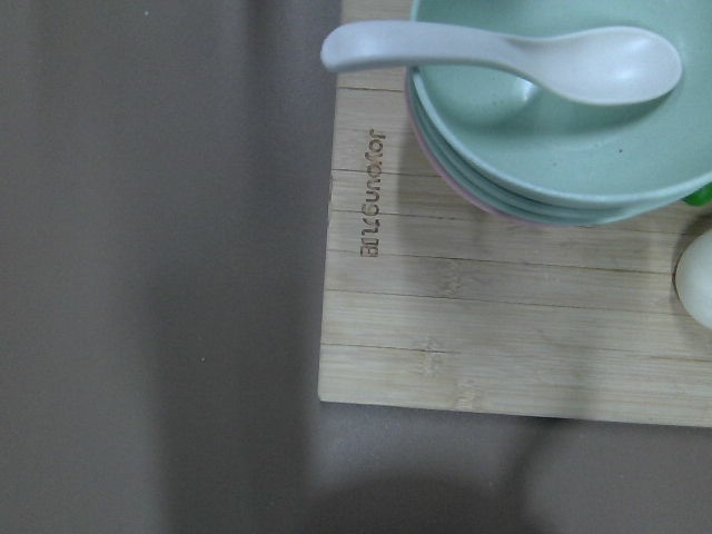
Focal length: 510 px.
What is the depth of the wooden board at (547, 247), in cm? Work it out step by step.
Actual size ≈ 19.4 cm
Opposite edges: (329, 233), (677, 256)
Size in the image = √((677 − 329)² + (256 − 233)²) = 349 px
Distance from the camera = focal length × actual size / size in the image = 510 × 19.4 / 349 = 28.3 cm
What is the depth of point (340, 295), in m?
0.289
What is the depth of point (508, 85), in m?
0.230
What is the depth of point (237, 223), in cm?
30.0
